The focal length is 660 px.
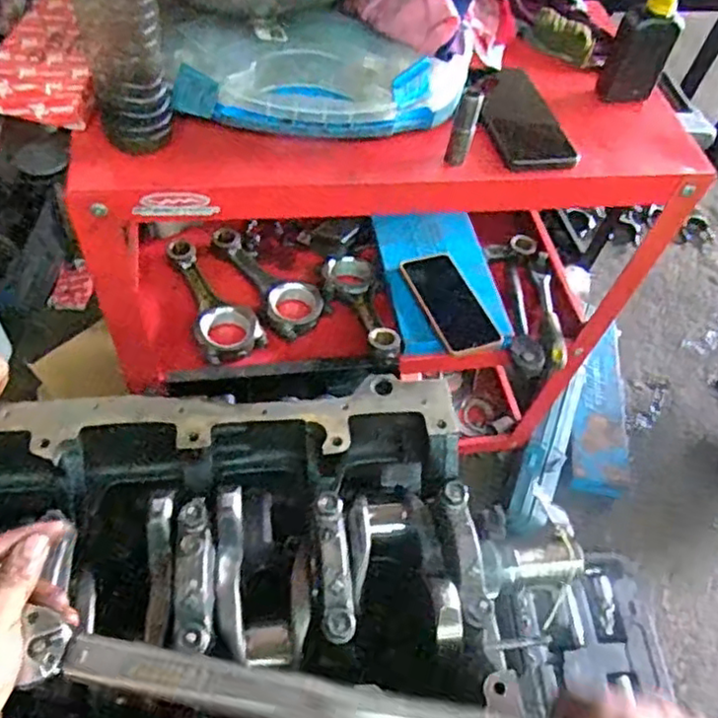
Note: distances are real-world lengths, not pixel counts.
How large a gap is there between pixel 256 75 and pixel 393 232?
412 millimetres

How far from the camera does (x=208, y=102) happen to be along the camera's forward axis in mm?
589

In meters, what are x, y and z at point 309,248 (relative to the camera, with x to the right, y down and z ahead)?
(-0.078, -0.173, 1.031)

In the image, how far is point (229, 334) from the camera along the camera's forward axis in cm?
90.6

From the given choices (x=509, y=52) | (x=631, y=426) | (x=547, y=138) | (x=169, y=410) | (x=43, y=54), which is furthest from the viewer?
(x=631, y=426)

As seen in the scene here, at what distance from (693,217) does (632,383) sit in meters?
0.583

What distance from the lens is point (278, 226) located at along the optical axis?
1033mm

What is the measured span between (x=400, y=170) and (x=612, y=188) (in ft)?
0.759

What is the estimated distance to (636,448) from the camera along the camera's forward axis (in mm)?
1318

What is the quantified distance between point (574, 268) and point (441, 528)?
1.078 metres

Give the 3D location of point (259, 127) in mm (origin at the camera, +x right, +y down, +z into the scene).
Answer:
(-90, -210, 599)

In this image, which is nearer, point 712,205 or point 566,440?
point 566,440

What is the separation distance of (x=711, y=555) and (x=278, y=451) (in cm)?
100.3

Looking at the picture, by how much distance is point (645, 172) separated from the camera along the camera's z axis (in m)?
0.689

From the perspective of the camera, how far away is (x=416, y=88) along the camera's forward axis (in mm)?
616

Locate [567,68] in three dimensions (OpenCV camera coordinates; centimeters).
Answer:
(23.7, -33.0, 75.1)

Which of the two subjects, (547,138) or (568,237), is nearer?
(547,138)

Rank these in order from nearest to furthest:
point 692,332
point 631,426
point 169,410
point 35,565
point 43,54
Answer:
point 35,565 → point 169,410 → point 43,54 → point 631,426 → point 692,332

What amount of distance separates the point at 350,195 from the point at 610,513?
0.869 m

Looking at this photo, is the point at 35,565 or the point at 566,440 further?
the point at 566,440

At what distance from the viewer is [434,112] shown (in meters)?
0.646

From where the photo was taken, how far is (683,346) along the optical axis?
1496mm

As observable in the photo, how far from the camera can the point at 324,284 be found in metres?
0.950
